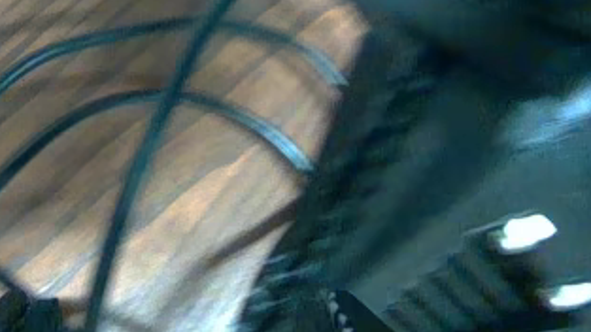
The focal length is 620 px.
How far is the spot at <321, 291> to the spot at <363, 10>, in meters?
~0.059 m

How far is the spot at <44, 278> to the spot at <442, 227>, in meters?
~0.138 m

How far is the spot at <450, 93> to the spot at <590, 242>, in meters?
~0.032 m

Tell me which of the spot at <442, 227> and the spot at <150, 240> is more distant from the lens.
The spot at <150, 240>

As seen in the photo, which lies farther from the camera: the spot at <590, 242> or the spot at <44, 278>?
The spot at <44, 278>

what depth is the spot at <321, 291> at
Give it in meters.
~0.114 m

